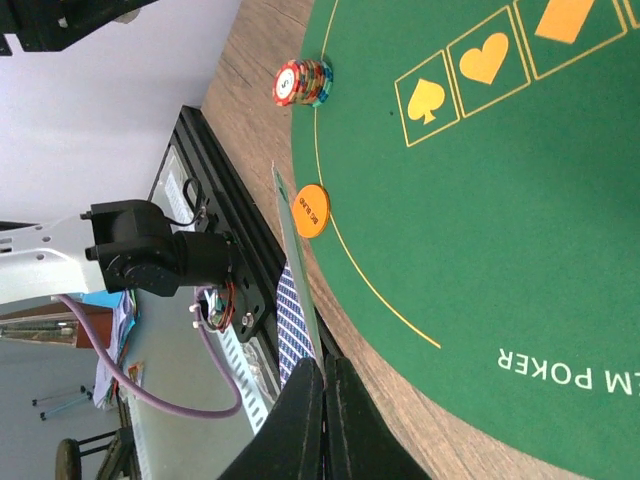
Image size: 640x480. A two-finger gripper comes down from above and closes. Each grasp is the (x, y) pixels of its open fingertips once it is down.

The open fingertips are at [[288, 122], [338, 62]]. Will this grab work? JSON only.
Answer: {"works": true}

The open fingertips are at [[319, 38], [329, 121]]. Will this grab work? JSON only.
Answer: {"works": false, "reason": "slips"}

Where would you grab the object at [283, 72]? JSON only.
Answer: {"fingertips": [[296, 124], [323, 50]]}

